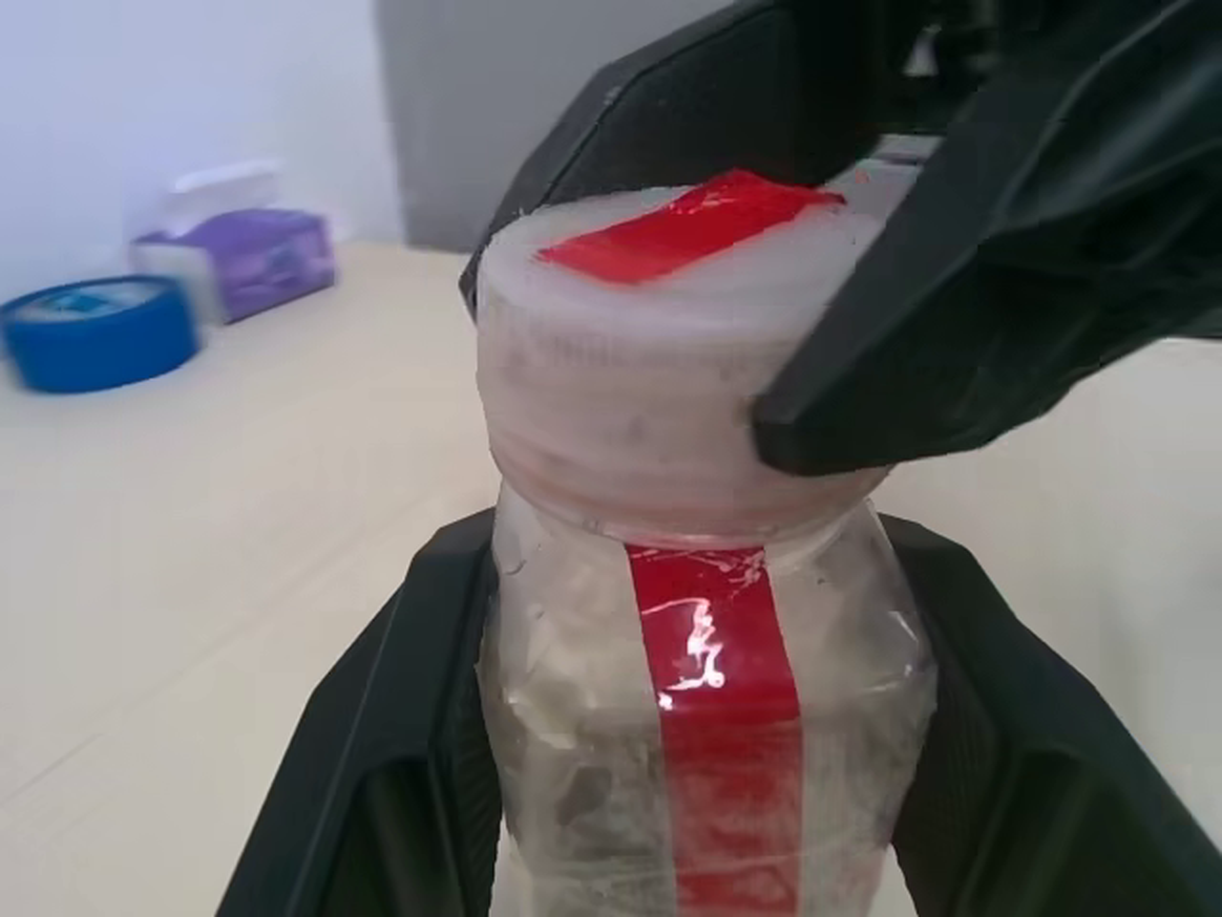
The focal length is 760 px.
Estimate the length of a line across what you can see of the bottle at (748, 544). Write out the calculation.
Actual size ≈ 3.7 cm
Endpoints: (492, 546), (886, 544)
Size in the image = sqrt((886 - 492)^2 + (546 - 544)^2) = 394 px
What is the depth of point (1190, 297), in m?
0.061
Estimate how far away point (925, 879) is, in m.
0.066
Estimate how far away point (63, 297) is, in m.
0.524
